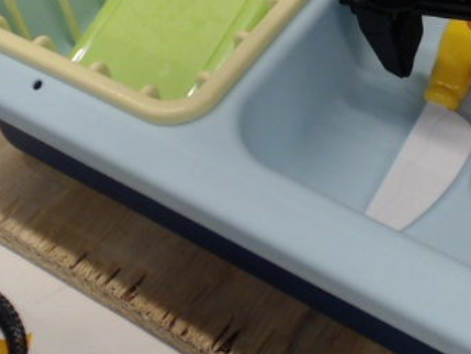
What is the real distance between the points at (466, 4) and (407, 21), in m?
0.039
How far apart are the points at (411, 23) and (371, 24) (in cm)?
3.3
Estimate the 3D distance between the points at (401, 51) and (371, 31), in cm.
2.1
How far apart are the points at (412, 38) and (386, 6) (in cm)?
4.2
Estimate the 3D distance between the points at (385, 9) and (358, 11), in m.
0.011
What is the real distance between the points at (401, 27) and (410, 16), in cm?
1.1
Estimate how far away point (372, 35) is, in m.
0.347
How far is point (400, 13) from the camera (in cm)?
34.8
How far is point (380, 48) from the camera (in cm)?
35.3
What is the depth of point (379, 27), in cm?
34.0
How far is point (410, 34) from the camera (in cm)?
36.7
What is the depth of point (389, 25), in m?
0.336
